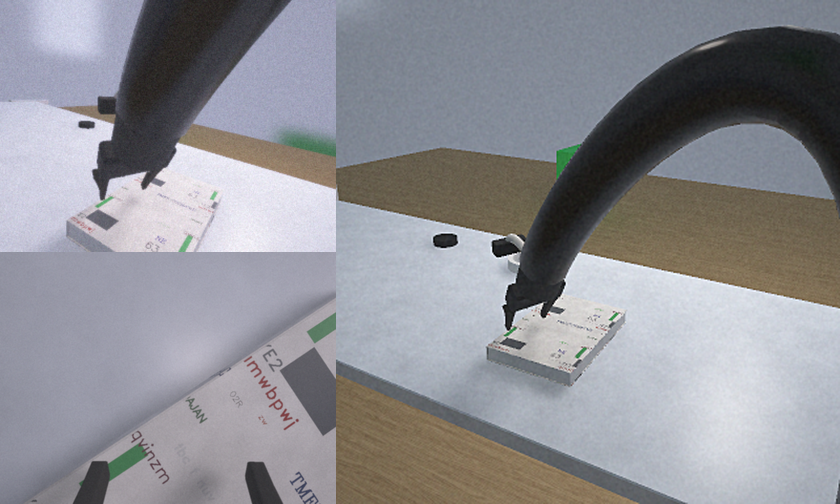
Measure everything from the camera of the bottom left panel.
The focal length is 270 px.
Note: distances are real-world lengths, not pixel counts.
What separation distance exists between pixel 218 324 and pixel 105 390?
77 millimetres

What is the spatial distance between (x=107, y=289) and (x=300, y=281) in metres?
0.119

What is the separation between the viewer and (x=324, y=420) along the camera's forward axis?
0.437 ft

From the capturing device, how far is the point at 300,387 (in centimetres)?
13.4

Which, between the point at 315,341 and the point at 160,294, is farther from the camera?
the point at 160,294

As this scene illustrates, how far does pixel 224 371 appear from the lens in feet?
0.436

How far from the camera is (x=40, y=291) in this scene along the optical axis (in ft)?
0.509

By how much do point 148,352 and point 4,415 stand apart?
3.48 inches

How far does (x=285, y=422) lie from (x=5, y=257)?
181 millimetres

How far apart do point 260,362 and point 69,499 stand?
0.370ft

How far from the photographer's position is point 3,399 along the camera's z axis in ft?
0.491

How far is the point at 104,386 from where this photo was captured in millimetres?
154

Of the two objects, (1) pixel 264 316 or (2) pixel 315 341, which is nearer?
(2) pixel 315 341

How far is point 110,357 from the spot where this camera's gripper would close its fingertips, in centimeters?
7.5

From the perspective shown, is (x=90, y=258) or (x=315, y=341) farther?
(x=90, y=258)

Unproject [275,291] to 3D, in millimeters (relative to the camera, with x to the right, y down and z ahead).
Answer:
(67, -54, 164)

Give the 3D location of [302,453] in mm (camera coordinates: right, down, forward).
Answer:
(67, 37, 131)

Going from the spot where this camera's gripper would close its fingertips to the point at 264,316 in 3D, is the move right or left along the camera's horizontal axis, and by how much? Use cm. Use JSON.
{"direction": "right", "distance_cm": 5.5}

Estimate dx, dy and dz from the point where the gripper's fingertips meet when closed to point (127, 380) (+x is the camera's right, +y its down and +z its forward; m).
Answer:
(-0.028, -0.039, 0.038)

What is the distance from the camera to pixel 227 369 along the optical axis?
0.133 metres

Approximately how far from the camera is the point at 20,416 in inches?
5.89

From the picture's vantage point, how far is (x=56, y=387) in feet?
0.499

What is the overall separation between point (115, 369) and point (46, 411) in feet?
0.148

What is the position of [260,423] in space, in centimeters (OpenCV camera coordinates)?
(4.6, 2.3, 13.1)
